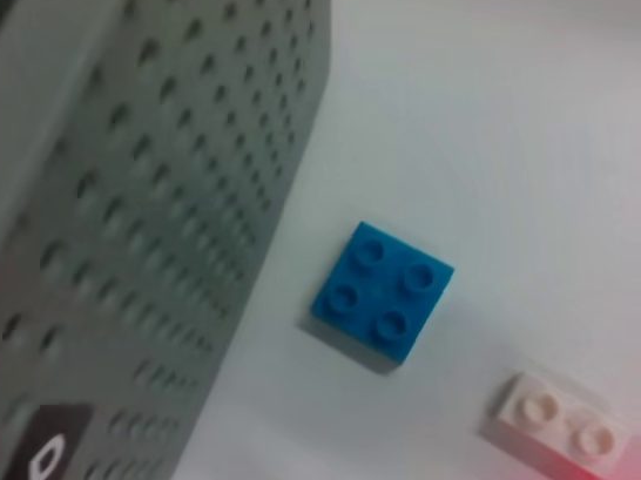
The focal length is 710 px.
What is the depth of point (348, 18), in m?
0.241
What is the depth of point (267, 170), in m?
0.180
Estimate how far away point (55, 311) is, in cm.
10.0
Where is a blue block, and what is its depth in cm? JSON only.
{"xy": [383, 293], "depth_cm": 20.8}
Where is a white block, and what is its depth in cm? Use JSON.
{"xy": [554, 426], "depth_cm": 19.3}
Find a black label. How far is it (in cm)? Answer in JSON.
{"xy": [38, 478], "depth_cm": 11.4}
